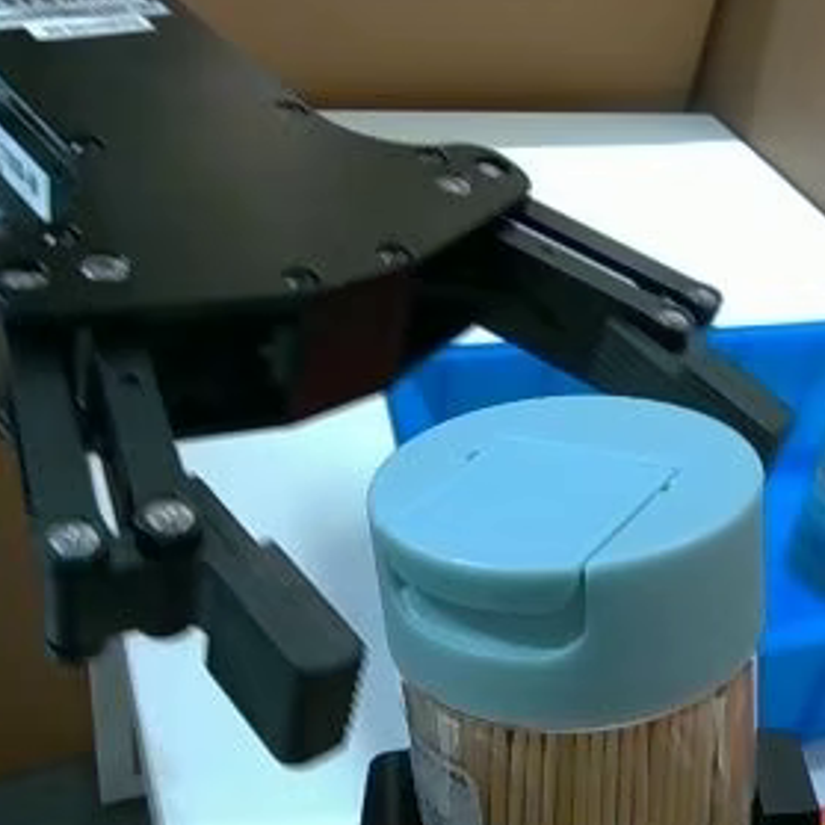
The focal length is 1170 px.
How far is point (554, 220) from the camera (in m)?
0.203
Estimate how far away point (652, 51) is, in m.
0.882
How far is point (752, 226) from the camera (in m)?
0.780
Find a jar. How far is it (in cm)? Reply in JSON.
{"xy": [569, 539], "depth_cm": 12.2}
